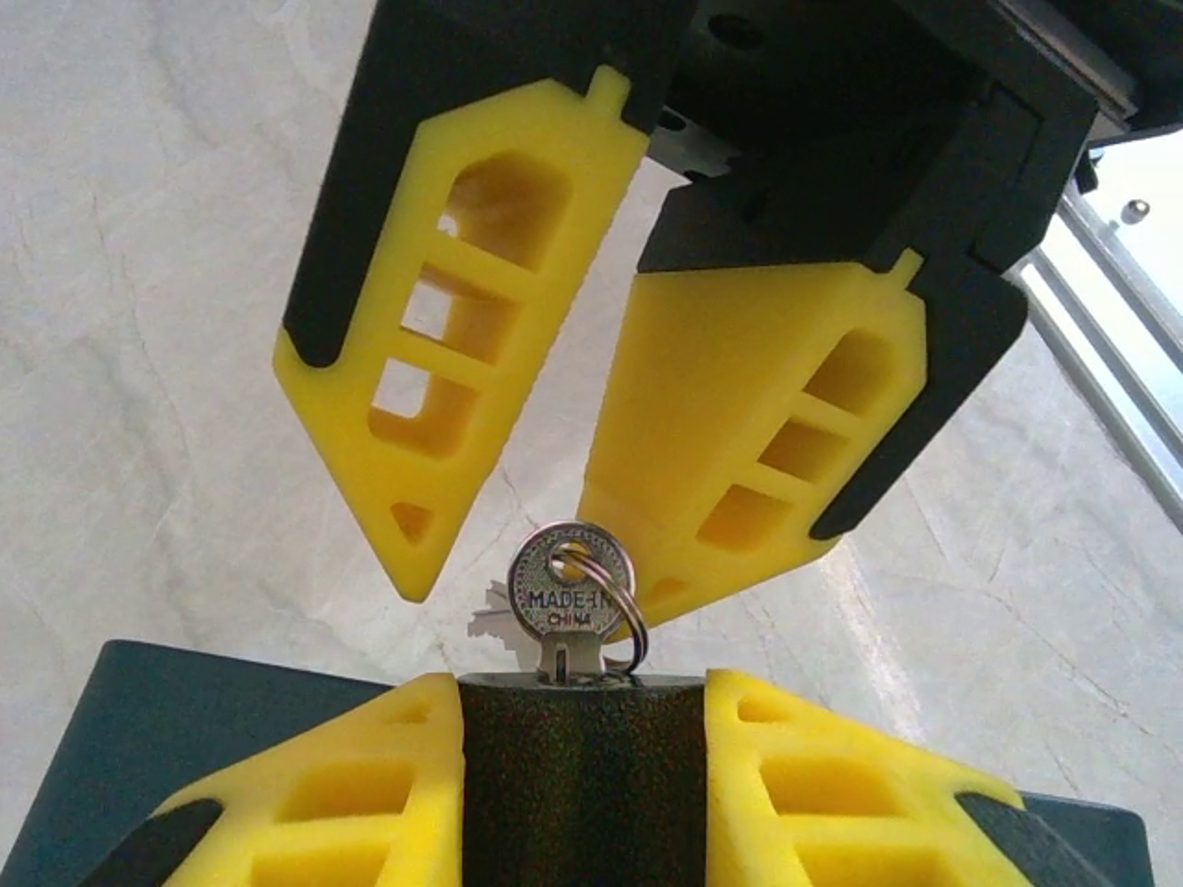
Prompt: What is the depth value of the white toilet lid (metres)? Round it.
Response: can't see any white toilet lid

